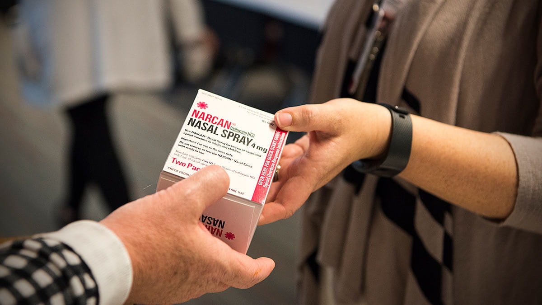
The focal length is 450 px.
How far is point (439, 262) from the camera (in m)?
0.465
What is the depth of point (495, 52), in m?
0.426
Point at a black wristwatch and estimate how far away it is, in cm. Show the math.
Position in the image: (394, 148)
Edges: (378, 175), (408, 113)
Size in the image = √((408 - 378)² + (175 - 113)²) = 69 px
True size ≈ 6.5 cm
Distance from the camera = focal length × true size / size in the image = 450 × 6.5 / 69 = 42.4 cm
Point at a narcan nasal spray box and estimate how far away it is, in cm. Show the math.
Position in the image: (234, 154)
Edges: (217, 95), (244, 251)
Size in the image = √((244 - 217)² + (251 - 95)²) = 158 px
True size ≈ 13.2 cm
Distance from the camera = focal length × true size / size in the image = 450 × 13.2 / 158 = 37.6 cm
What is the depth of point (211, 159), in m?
0.373
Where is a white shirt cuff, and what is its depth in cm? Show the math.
Position in the image: (100, 257)
Edges: (72, 222), (128, 294)
Size in the image = √((128 - 72)² + (294 - 222)²) = 91 px
True size ≈ 6.3 cm
Distance from the camera = focal length × true size / size in the image = 450 × 6.3 / 91 = 31.2 cm
